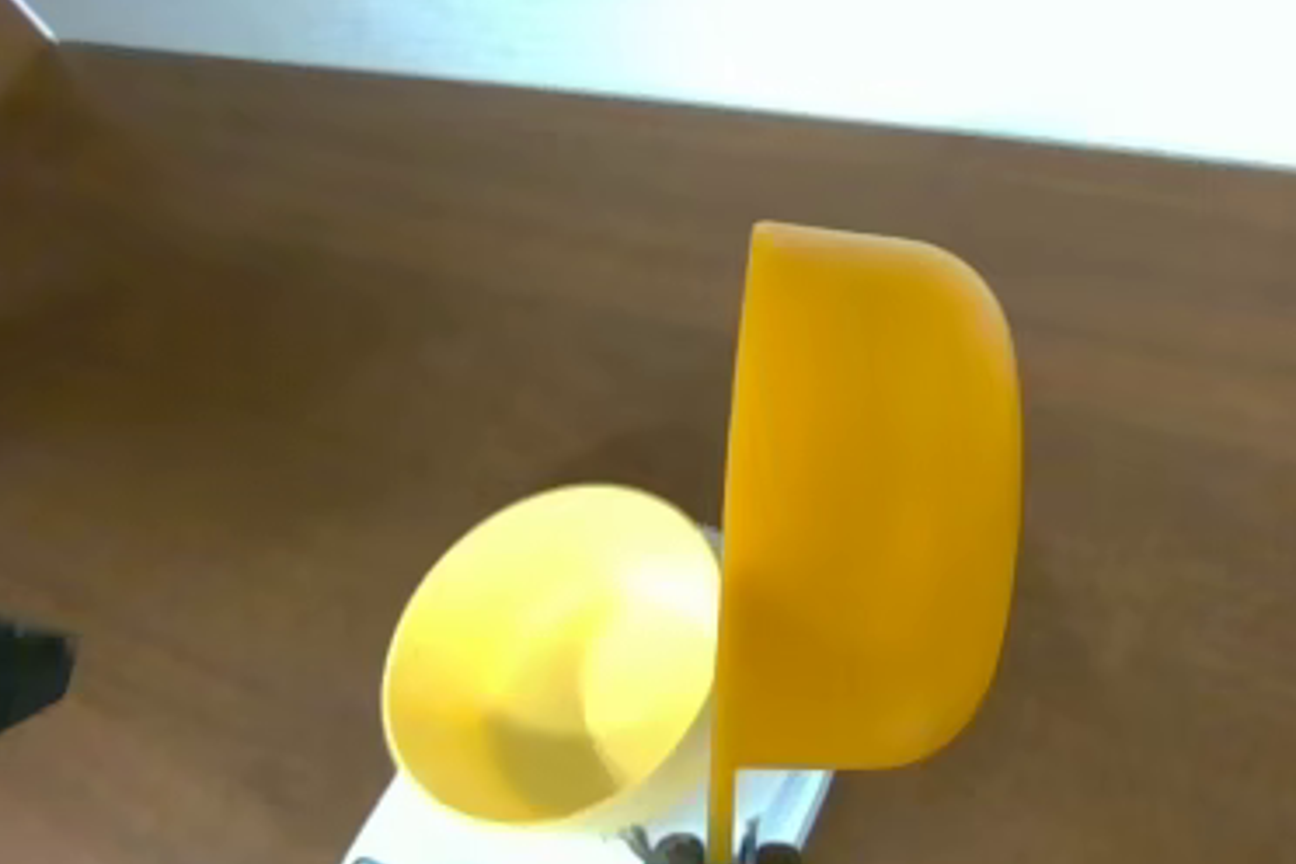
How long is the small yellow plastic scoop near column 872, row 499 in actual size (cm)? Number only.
4.9
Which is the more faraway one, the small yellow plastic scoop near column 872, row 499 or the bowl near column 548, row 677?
bowl
